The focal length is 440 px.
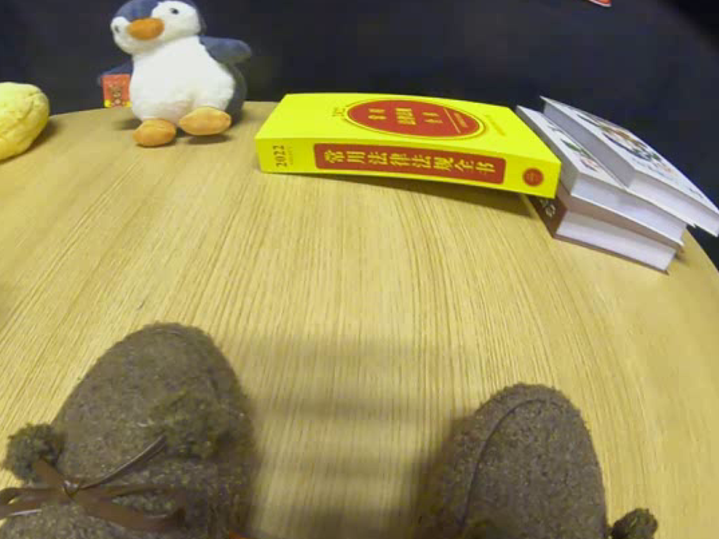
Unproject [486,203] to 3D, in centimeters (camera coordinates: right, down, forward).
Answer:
(12.0, -7.2, 39.1)

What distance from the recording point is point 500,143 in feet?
1.188

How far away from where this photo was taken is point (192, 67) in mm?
402

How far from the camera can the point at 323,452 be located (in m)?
0.180

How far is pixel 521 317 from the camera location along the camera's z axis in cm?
27.6

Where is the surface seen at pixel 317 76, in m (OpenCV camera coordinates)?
(-0.032, -0.340, 0.617)

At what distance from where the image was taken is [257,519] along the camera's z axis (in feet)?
0.487

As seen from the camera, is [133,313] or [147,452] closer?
[147,452]

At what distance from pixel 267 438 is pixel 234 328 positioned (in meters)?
0.077

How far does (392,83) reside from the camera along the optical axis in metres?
0.614

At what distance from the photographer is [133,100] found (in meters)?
0.415

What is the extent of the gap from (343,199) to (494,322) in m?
0.165

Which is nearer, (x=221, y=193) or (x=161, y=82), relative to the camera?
(x=221, y=193)

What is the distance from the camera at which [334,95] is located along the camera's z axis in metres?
0.473

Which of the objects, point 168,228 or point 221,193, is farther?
point 221,193

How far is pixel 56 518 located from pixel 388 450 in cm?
14.6

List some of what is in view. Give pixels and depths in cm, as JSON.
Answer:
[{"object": "round wooden table", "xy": [347, 292], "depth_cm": 26.8}, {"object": "yellow book", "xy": [403, 142], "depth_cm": 35.1}, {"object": "plush penguin", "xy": [176, 67], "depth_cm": 39.6}]
